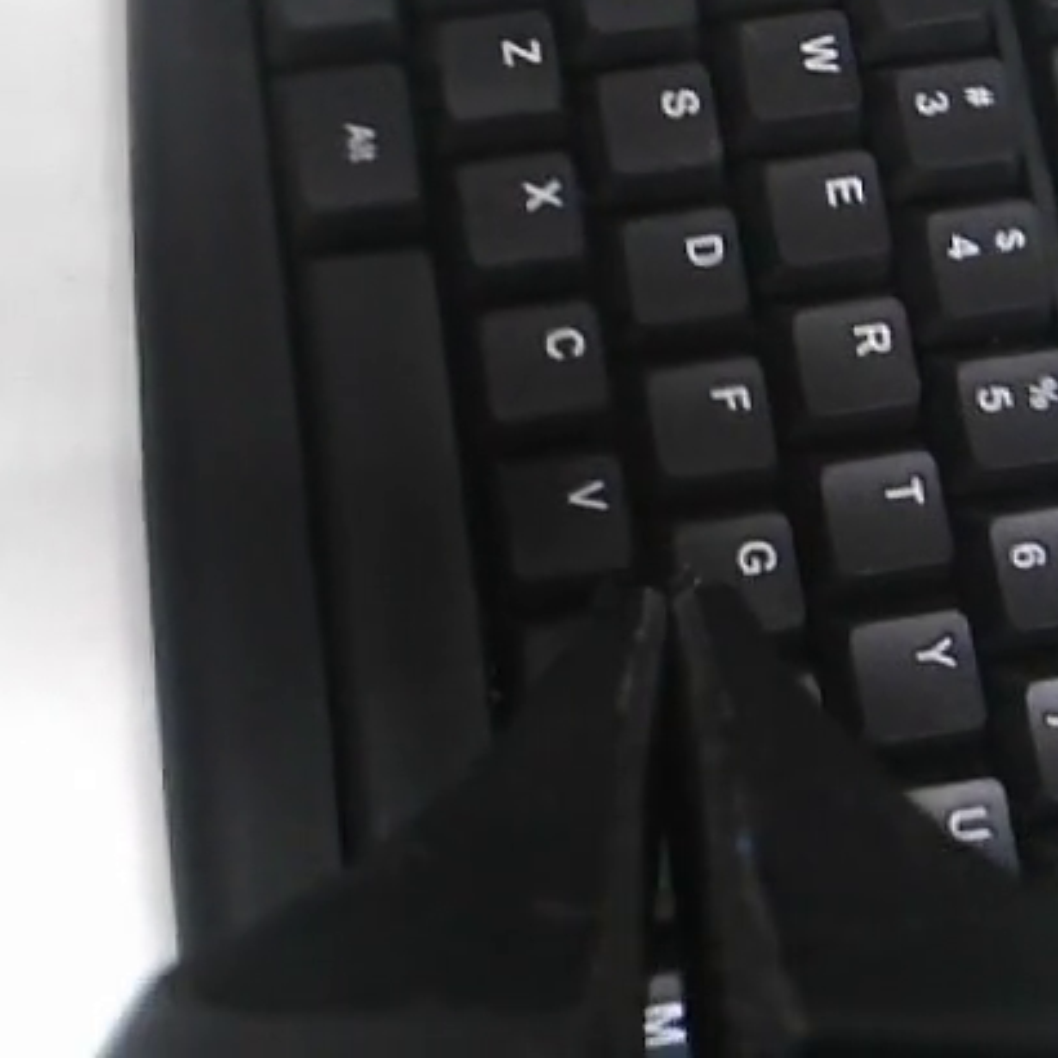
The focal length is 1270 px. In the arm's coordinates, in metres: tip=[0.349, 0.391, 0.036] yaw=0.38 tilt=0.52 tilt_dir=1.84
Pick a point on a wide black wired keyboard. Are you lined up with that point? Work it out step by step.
Wide black wired keyboard: at (705, 256)
Spot straight below the gripper: (644, 716)
Gap right in the image ≈ 0.007 m
Gap up in the image ≈ 0.054 m
Image right, in the arm's axes = (cos(yaw), sin(yaw)) = (cos(0.38), sin(0.38)) = (0.929, 0.371)
Image up, in the arm's axes = (-sin(yaw), cos(yaw)) = (-0.371, 0.929)
Move = gap right × image right + gap up × image up = 0.007 × (0.929, 0.371) + 0.054 × (-0.371, 0.929) = (-0.014, 0.053) m
Target = tip + move = (0.349, 0.391) + (-0.014, 0.053) = (0.335, 0.444) m
Length of the move = √((-0.014)² + 0.053²) = 0.055 m
Lined up (within 0.02 m)? 0.055 ≥ 0.02, so no
